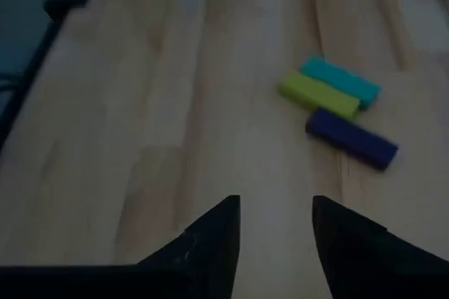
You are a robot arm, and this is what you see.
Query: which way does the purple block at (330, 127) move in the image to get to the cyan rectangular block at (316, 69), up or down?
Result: up
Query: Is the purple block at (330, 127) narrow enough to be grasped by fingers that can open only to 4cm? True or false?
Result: True
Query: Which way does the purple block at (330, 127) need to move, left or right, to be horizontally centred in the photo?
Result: left
